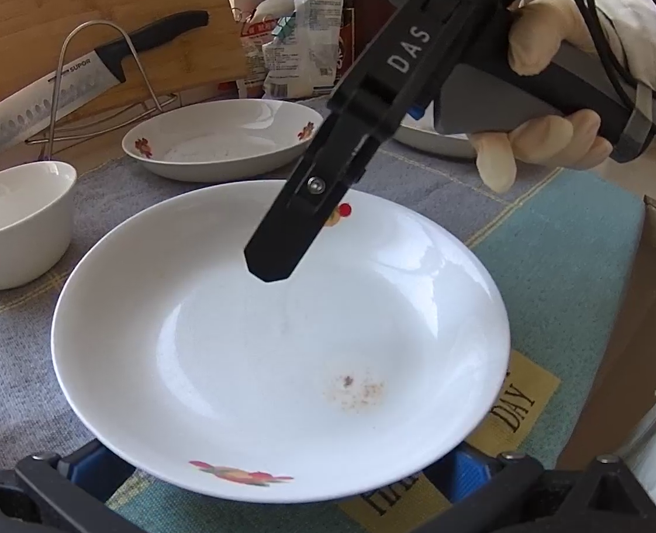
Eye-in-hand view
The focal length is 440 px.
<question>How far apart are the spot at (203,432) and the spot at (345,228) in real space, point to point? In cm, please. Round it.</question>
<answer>13 cm</answer>
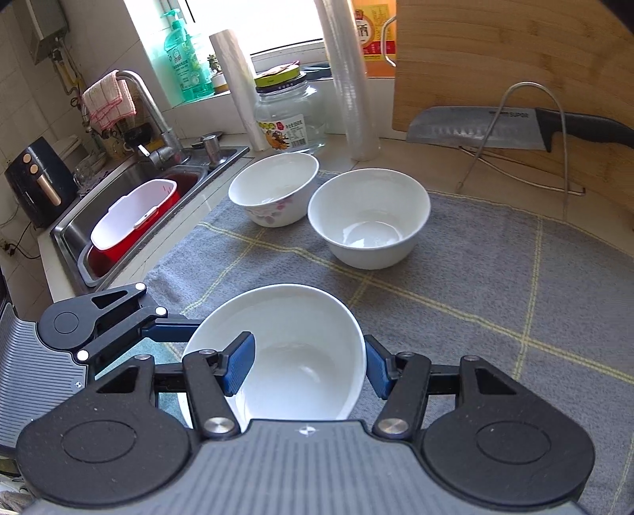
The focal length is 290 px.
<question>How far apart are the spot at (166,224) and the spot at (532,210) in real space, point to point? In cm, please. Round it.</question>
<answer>53 cm</answer>
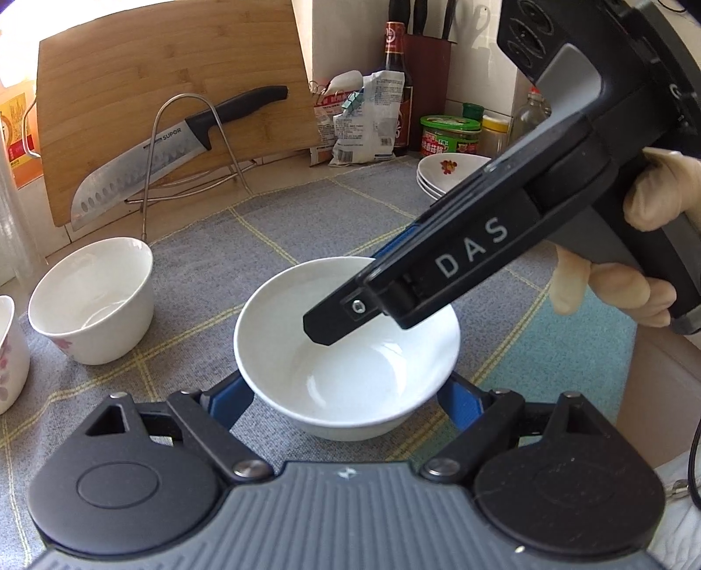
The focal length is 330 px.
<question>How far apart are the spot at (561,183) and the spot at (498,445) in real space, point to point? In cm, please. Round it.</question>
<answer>7 cm</answer>
